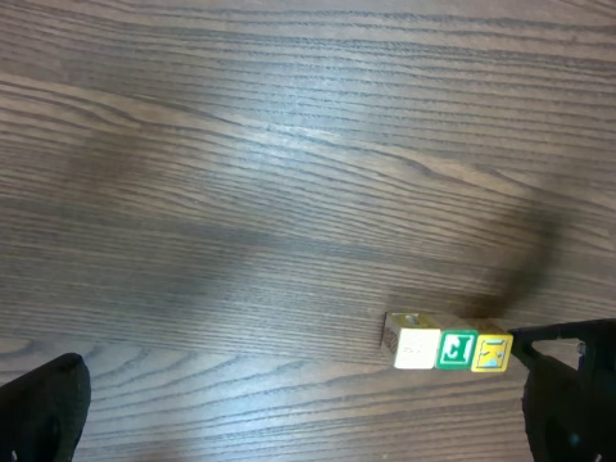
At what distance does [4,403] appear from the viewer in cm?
6.8

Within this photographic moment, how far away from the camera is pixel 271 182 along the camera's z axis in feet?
0.899

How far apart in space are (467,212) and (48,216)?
0.282m

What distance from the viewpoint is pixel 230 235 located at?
0.275 meters

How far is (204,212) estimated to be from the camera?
0.881 feet

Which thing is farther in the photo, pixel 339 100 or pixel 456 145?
pixel 456 145

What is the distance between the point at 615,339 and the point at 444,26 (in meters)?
0.216

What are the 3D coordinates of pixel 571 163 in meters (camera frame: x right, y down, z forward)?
(0.202, -0.052, 0.320)

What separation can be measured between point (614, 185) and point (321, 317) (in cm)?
25.6

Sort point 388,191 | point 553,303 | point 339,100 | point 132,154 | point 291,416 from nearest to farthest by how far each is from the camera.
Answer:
point 132,154, point 339,100, point 388,191, point 291,416, point 553,303

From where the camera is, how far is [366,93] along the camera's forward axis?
0.901ft

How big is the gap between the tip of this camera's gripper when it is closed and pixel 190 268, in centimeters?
19.4

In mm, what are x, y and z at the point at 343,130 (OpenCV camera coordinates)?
(23, -67, 277)

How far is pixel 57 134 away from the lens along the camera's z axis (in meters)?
0.240

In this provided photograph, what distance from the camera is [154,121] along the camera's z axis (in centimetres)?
25.0

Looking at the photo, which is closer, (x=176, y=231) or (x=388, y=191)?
(x=176, y=231)

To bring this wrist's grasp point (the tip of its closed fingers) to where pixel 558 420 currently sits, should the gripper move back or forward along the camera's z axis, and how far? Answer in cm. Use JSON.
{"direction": "back", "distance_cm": 1.8}

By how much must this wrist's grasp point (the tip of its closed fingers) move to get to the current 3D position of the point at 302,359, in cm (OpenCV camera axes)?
(-0.2, 6.1, 21.2)

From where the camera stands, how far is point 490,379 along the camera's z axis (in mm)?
349

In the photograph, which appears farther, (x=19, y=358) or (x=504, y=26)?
(x=504, y=26)

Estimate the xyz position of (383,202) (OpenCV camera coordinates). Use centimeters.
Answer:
(5.2, -2.0, 29.4)

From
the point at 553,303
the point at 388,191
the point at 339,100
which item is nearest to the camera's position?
the point at 339,100

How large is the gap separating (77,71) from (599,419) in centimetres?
27.5

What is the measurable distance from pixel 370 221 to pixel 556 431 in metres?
0.221

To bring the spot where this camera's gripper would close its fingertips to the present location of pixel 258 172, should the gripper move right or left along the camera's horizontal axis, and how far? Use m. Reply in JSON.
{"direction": "left", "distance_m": 0.030}

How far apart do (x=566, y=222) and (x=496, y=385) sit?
14.6 cm

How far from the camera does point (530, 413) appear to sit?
87 millimetres
